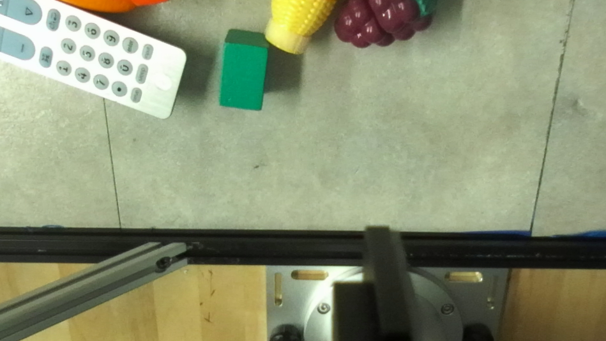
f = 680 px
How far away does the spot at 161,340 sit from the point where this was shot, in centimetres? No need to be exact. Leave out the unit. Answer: 55
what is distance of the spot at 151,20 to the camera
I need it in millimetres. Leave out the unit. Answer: 448
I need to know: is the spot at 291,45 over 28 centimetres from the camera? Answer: yep
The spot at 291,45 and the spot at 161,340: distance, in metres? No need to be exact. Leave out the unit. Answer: 0.27
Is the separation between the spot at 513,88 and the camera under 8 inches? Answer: nope
